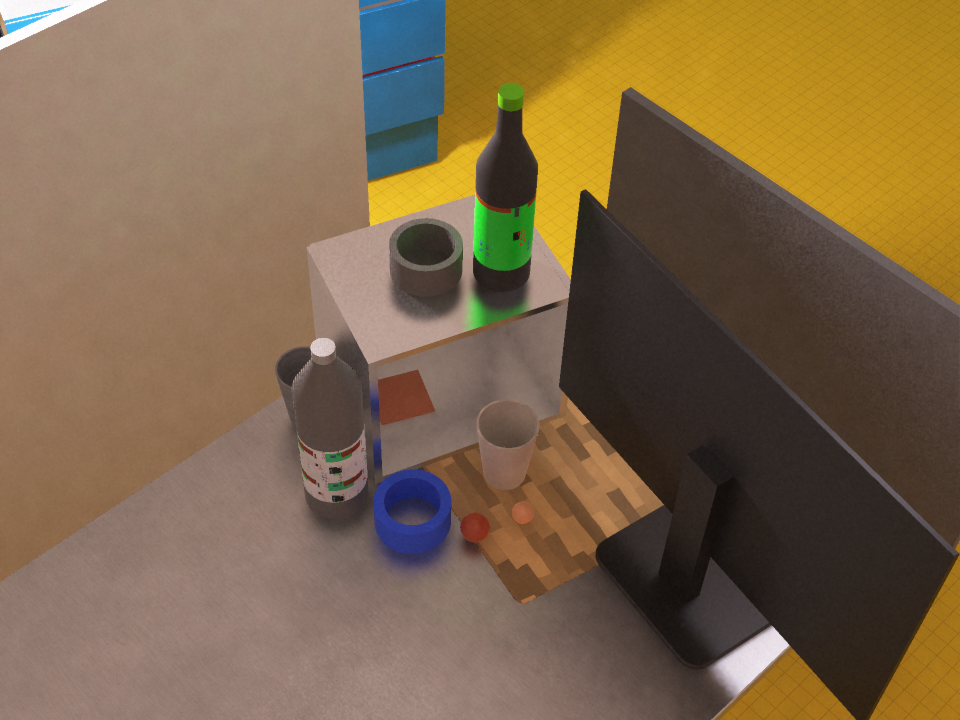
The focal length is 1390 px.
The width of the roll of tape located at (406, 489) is 0.10 m.
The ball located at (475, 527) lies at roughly 1.85 m from the camera.
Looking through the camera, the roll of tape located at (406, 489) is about 1.90 m away.
